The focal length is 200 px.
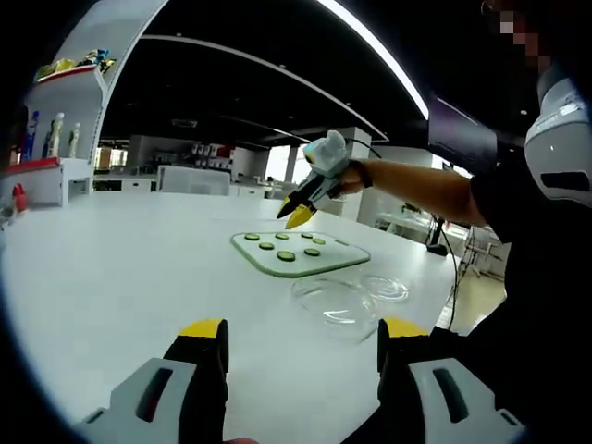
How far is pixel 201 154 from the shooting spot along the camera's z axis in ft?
16.973

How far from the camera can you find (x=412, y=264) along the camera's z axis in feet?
1.482

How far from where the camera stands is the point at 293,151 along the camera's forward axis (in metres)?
5.666

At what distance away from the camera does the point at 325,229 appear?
670 millimetres

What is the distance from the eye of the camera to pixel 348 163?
37.0cm

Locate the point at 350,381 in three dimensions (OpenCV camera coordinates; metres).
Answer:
(0.038, 0.123, 0.115)

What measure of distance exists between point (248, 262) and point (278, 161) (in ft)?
19.211

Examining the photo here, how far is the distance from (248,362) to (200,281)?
134 millimetres

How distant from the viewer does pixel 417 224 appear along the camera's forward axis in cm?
194.2

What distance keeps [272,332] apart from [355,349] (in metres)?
0.081

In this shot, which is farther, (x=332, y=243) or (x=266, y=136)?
(x=266, y=136)

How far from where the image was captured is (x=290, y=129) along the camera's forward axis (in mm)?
5330

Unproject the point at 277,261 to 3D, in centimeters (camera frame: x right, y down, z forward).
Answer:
(-4.1, 5.9, 32.1)

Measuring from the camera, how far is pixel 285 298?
228 millimetres

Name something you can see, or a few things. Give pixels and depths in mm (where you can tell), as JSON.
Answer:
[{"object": "white cutting board", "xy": [324, 265], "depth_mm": 340}, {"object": "clear petri dish", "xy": [335, 302]}]

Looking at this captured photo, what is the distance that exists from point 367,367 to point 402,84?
2.943m

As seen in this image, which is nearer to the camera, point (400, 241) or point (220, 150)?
point (400, 241)
